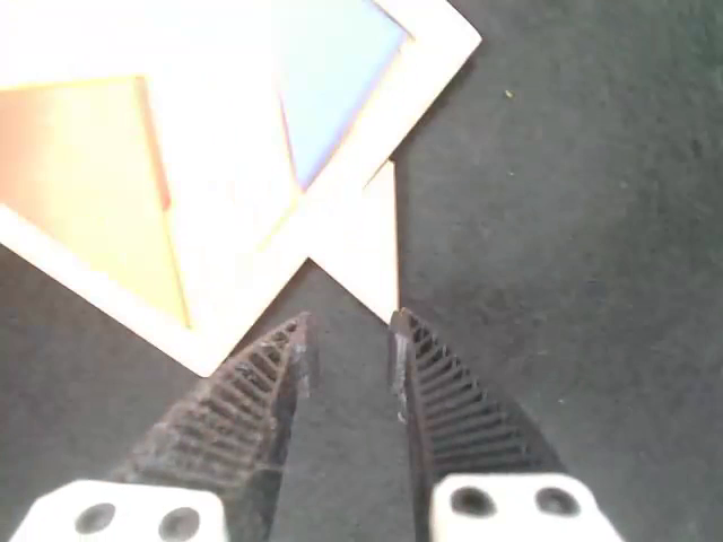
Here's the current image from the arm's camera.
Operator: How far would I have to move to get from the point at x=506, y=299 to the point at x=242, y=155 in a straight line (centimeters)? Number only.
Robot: 9.0
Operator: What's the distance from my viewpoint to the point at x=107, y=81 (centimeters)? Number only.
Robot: 13.4
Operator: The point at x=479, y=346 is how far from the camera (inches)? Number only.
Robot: 6.4
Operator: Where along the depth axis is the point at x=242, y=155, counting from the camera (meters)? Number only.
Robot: 0.141
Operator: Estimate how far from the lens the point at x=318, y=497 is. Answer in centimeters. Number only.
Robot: 17.4
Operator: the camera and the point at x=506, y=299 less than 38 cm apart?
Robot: Yep
